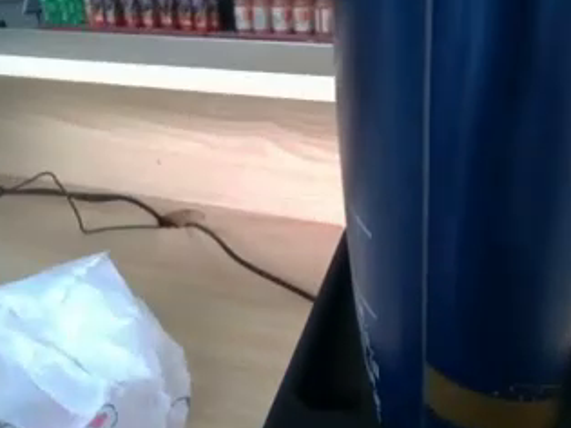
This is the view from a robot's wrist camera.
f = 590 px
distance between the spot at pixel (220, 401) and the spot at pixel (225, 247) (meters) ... 0.200
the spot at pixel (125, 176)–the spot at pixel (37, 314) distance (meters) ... 0.318
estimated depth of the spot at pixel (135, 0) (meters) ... 2.302
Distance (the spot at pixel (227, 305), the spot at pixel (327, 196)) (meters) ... 0.173
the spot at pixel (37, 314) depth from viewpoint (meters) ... 0.419
